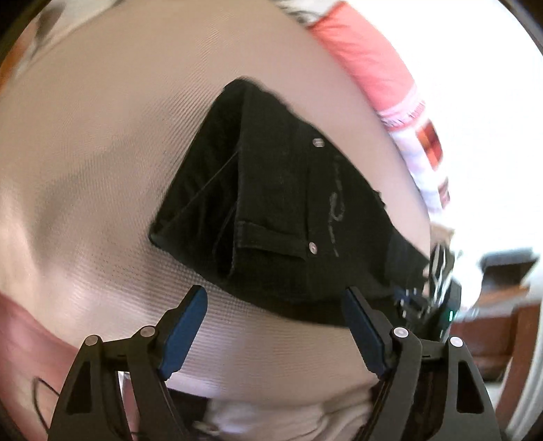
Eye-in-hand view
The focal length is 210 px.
Along the camera's viewing axis, the point at (410, 125) is 45.3 centimetres out.
Of the two, the point at (167, 222) and the point at (371, 298), the farther is the point at (371, 298).
Along the camera's viewing axis, the point at (354, 257) is 28.7 centimetres out.
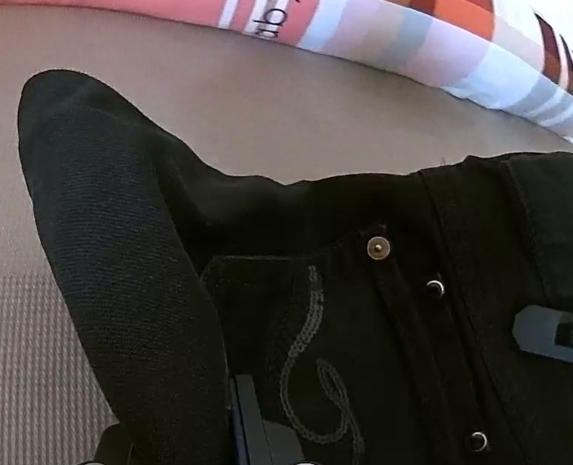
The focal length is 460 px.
Along the camera's viewing axis, the point at (350, 85) is 40.6 centimetres out.
Of the two, the point at (125, 293) and the point at (185, 96), the farther is the point at (185, 96).
Along the camera's viewing axis, the point at (75, 426) is 15.6 centimetres out.
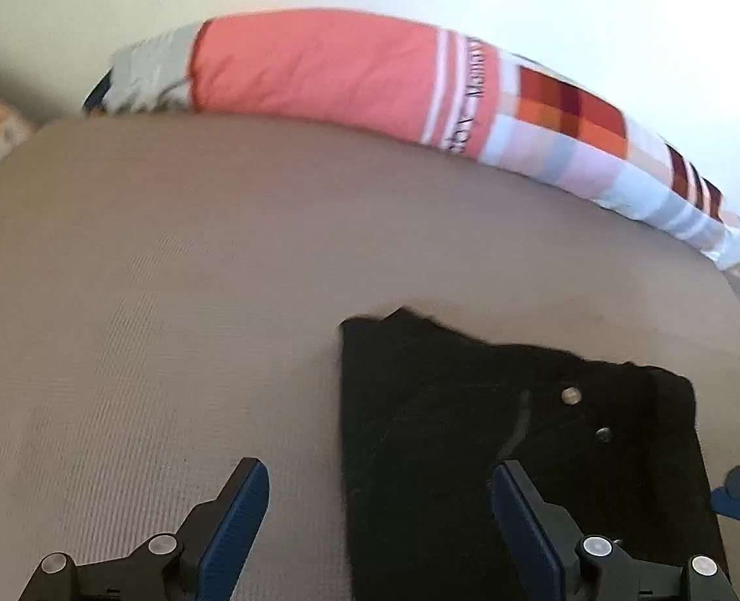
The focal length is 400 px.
Along the camera's viewing axis, the point at (332, 351) is 23.9 centimetres out.
Of the two, the point at (687, 152) and the point at (643, 484), the farther is the point at (687, 152).
Along the camera's viewing axis, the point at (280, 579) is 14.5 centimetres out.
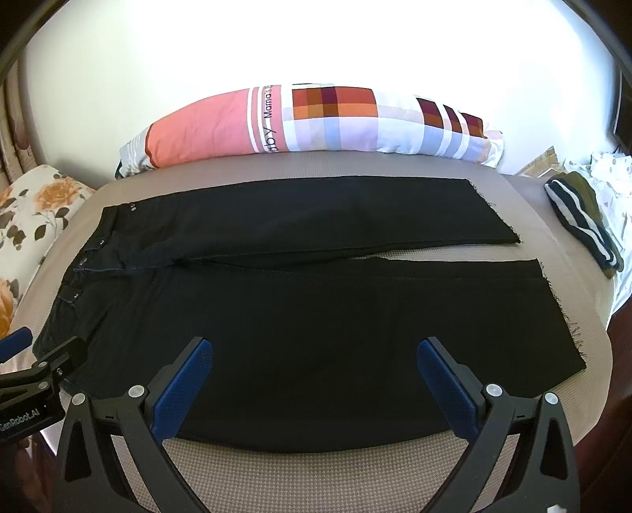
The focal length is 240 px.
Along the camera's viewing axis, the point at (268, 311) is 23.4 centimetres out.
Of the two, the point at (424, 369) and the point at (352, 391), the farther is the point at (352, 391).
Along the camera's viewing axis, the point at (383, 202) is 34.9 centimetres out.
